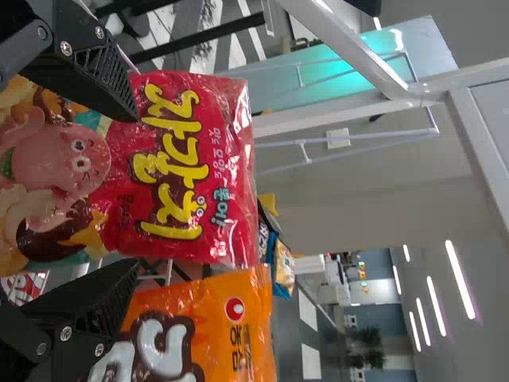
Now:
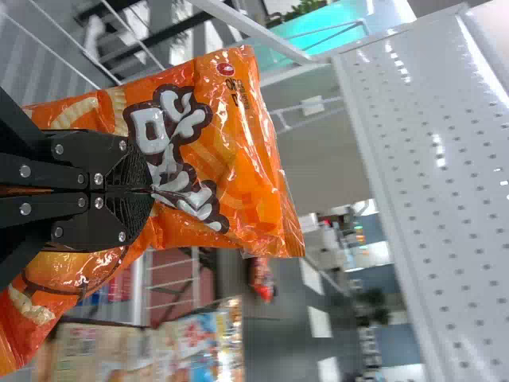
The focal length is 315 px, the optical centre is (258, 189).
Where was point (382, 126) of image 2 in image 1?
out of view
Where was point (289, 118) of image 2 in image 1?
[311, 151]
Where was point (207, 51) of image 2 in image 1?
[230, 67]
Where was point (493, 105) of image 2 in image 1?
out of view
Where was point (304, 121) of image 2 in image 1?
[329, 155]
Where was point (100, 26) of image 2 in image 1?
[119, 26]
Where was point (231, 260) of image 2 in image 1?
hidden
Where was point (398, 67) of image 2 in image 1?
out of view
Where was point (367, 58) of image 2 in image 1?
out of view
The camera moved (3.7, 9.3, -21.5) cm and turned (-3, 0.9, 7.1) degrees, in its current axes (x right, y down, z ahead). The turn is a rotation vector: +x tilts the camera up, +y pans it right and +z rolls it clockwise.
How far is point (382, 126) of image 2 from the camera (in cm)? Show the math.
In image 1: out of view, so can't triangulate
Depth ≈ 40.0 cm
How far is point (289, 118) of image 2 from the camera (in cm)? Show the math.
In image 1: (311, 151)
Lens distortion: small
Corrected for the turn = (311, 151) rotated by (3, -0.9, -7.1) degrees = (300, 128)
Parallax in x = 300 - 289 = 11 px
Pixels from centre = 300 - 258 = 42 px
Depth = (focal length · move right - pixels from centre · move ahead) / parallax = (315 · 3.7 - 42 · (-21.5)) / 11 = (1165.5 - (-903)) / 11 = 2068.5 / 11 = 188.0 cm
